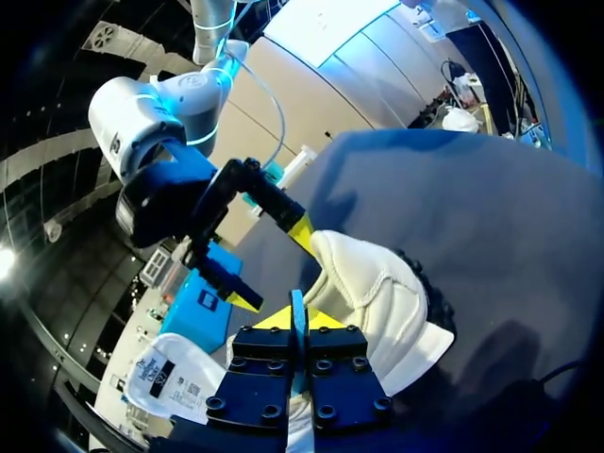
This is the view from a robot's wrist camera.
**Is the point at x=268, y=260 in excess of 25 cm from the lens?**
Yes

